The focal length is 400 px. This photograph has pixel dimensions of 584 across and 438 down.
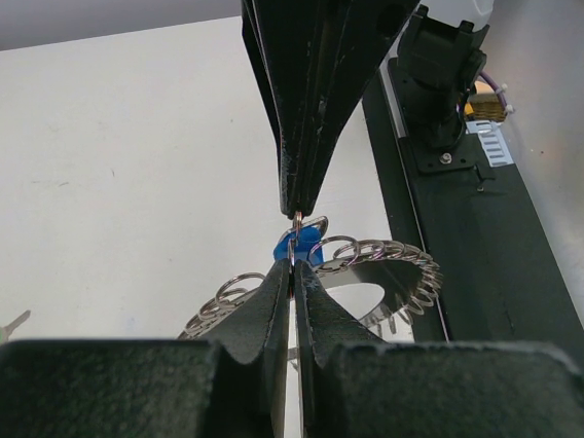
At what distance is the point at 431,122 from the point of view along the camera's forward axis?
19.93 inches

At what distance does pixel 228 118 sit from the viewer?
1.853ft

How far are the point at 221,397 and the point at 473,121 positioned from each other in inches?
22.21

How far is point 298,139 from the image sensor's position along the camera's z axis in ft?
0.439

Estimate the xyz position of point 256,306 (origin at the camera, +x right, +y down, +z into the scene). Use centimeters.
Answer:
(-0.9, 2.2, 9.9)

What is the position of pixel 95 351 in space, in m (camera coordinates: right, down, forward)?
(-0.017, 0.011, 0.034)

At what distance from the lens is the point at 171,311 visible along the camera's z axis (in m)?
0.446

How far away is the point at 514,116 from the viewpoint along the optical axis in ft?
1.715

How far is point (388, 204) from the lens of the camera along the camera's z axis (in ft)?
1.604

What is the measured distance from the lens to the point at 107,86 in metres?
0.616

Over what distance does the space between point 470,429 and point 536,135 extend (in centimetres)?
57.6

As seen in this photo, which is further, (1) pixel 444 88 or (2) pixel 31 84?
(2) pixel 31 84

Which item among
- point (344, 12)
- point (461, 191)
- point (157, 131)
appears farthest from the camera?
point (157, 131)

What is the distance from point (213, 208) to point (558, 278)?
39.7 cm

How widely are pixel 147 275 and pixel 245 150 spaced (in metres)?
0.200

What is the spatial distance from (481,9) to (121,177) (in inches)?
18.00

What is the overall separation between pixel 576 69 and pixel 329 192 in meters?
0.391

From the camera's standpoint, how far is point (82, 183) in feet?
1.762

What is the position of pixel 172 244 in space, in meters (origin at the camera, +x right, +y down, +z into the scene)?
(-0.143, 0.030, 0.484)

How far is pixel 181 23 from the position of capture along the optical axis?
729 mm

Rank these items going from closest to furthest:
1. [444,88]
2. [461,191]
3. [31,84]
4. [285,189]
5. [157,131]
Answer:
[285,189]
[444,88]
[461,191]
[157,131]
[31,84]

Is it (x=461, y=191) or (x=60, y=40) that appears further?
(x=60, y=40)

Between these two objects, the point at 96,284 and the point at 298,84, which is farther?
the point at 96,284
